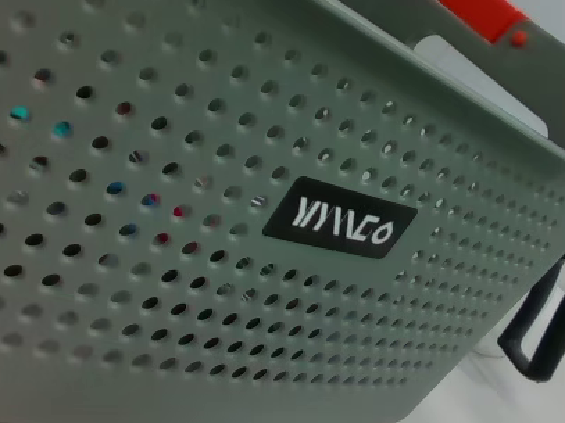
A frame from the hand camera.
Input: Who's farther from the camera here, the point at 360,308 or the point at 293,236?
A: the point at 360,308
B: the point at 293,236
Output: A
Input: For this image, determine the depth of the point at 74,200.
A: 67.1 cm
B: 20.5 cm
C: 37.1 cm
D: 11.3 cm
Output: B
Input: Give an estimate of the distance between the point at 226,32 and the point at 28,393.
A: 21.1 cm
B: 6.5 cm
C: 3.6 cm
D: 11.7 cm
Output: D
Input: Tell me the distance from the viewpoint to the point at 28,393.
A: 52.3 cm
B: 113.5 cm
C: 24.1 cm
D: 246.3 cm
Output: C
